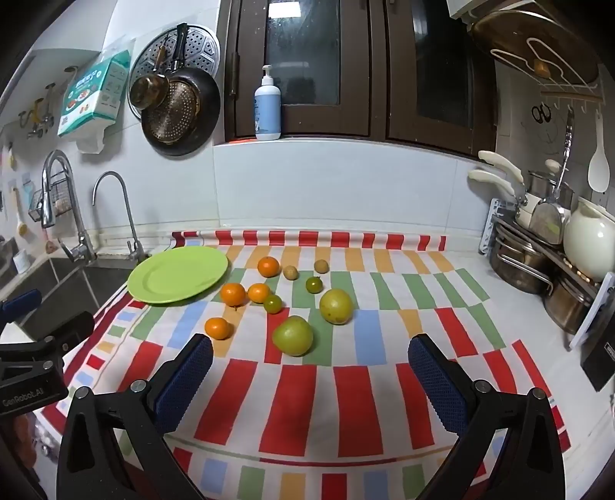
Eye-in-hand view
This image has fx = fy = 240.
### Work out which of point (201, 415) and point (407, 216) is closer to the camera. Tell me briefly.
I'd say point (201, 415).

### In the actual world, point (225, 367) is how far from point (201, 415)? Tell me briefly.
About 2.9 in.

### Point (407, 216) from point (401, 223), distance? Tell me briefly.
roughly 0.9 in

### Which of point (220, 406) and point (225, 367) is the camera farther from? Tell me briefly.
That's point (225, 367).

### what is distance between point (157, 225) and point (286, 70)
Tell me briefly.
Around 21.4 in, point to point.

### How far is point (157, 225) from where the picture was taken? Tell me briefly.
22.4 in from the camera.

